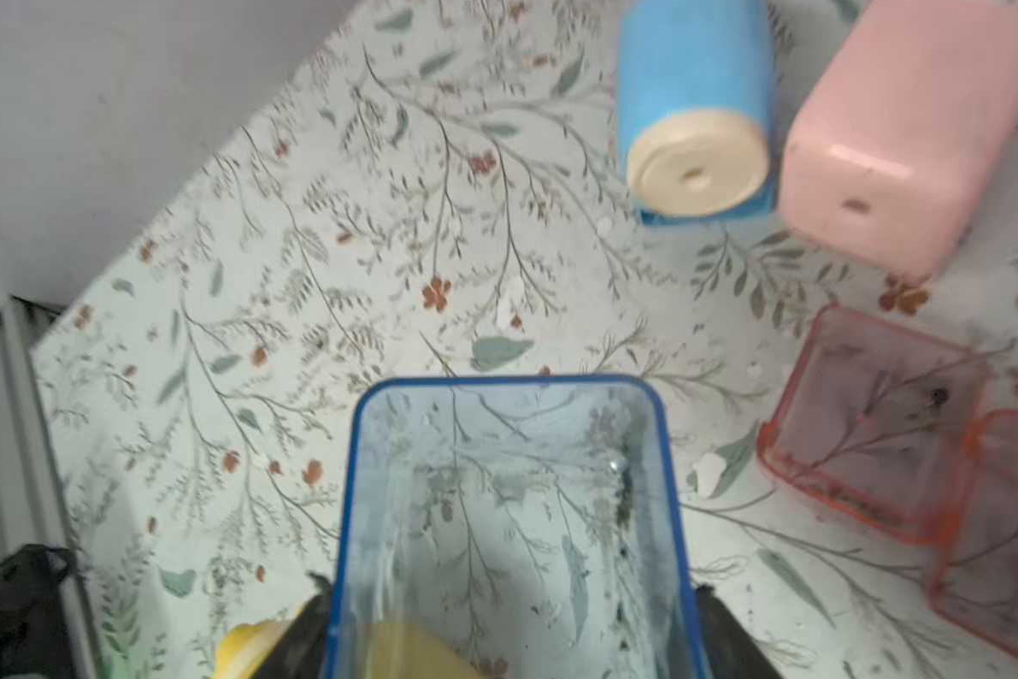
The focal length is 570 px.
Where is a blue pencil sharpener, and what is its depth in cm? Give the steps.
Location: (695, 95)
Endpoints: (616, 98), (774, 98)
Size in pixels = 774 − 616 = 158 px
True size ≈ 5.3 cm
Distance = focal length × true size / size in pixels = 570 × 5.3 / 158 = 19.1 cm
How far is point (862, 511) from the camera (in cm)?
20.0
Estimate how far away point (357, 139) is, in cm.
37.1
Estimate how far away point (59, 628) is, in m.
0.307
